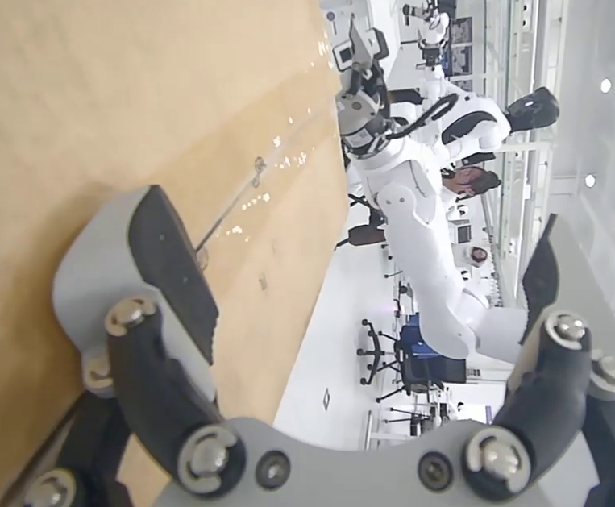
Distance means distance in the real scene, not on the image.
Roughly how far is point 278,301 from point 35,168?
0.15 metres

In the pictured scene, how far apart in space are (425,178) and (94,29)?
0.44m

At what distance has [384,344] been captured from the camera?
4.14 metres

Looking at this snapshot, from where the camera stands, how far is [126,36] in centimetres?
11.1

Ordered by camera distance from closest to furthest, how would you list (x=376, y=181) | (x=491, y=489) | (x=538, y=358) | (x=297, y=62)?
(x=491, y=489)
(x=538, y=358)
(x=297, y=62)
(x=376, y=181)

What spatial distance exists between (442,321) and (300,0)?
1.594 ft

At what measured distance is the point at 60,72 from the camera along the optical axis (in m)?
0.09

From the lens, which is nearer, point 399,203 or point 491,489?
point 491,489

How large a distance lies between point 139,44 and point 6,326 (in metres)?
0.08

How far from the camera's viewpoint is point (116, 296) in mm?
89

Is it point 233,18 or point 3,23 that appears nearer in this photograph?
point 3,23

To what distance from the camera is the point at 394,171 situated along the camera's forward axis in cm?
47.6

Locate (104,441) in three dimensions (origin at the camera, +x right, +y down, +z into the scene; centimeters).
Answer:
(-4.0, 3.7, 8.4)

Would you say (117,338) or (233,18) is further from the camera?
(233,18)

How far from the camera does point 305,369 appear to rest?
100.38 inches

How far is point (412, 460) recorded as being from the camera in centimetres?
6.2

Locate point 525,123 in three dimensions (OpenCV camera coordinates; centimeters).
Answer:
(105.9, -62.2, 170.0)

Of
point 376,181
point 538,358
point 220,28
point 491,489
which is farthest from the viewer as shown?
point 376,181

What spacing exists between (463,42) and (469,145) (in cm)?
507.3

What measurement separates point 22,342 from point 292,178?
0.550 ft

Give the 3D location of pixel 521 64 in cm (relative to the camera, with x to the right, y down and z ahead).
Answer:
(324.6, -286.0, 518.8)

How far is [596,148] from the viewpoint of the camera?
204.32 inches

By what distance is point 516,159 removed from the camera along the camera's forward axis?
588.3 centimetres
